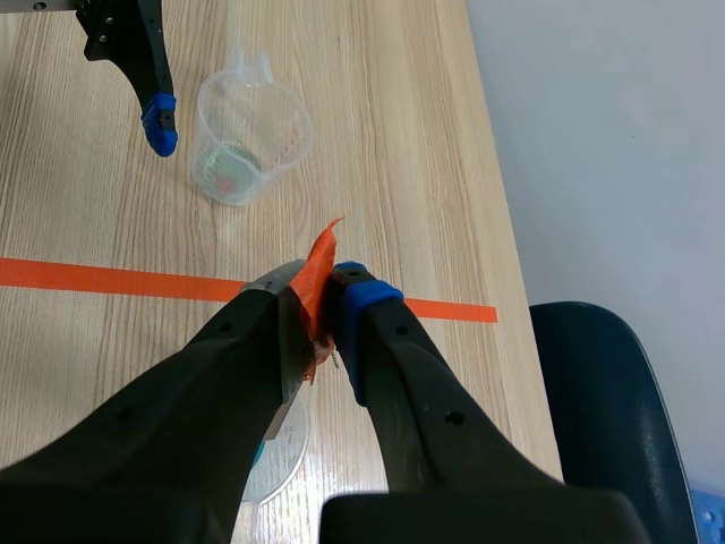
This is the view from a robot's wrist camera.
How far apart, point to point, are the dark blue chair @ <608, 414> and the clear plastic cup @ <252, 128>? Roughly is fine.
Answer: 53 centimeters
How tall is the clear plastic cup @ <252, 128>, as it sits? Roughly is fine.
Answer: 6 centimeters
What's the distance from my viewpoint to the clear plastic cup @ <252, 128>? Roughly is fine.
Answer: 45 centimeters
